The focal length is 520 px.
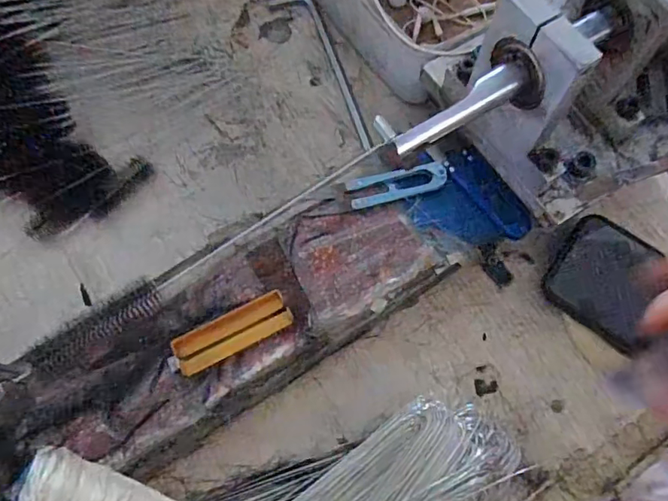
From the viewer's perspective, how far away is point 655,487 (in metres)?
0.438

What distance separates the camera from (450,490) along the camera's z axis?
0.313 m

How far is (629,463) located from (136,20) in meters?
0.517

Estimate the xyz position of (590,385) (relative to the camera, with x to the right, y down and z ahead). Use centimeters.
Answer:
(18.2, 9.6, 36.3)

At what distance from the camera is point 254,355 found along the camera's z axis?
1.088 feet

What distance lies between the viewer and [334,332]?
0.336 metres

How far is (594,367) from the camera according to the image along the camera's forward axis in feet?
1.200

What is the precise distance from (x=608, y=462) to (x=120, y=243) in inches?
15.07

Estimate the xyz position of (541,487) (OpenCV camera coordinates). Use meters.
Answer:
(0.138, 0.158, 0.343)

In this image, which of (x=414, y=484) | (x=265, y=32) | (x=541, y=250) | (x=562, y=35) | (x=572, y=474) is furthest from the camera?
(x=265, y=32)

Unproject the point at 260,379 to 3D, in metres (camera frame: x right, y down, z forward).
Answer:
(-0.045, 0.080, 0.327)

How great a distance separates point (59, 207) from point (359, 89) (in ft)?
0.841

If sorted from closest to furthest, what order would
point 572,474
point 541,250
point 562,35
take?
point 562,35, point 572,474, point 541,250

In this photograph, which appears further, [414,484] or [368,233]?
[368,233]

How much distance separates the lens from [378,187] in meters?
0.369

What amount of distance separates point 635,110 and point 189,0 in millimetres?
382

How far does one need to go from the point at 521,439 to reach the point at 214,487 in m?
0.208

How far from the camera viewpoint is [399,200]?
1.201 feet

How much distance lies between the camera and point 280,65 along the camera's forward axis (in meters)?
0.461

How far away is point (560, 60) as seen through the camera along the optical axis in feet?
0.832

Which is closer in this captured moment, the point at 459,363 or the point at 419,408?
the point at 419,408

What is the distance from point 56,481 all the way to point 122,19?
0.380 metres

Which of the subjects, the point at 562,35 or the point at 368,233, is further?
the point at 368,233
